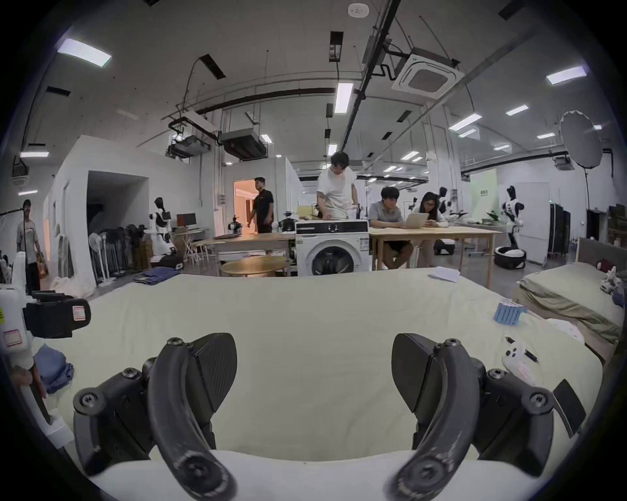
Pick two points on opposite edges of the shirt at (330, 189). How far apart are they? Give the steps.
Actual size ≈ 37.8 cm
Endpoints: (317, 187), (351, 193)
Size in the image = √((351 - 317)² + (193 - 187)²) = 35 px
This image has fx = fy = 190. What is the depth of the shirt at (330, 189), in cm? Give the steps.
Depth = focal length · actual size / size in the image = 190 · 37.8 / 35 = 205.2 cm
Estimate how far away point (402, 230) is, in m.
1.628
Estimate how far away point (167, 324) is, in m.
0.460
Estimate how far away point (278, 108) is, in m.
5.521
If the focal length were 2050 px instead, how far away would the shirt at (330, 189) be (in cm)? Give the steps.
Depth = focal length · actual size / size in the image = 2050 · 37.8 / 35 = 2214.0 cm
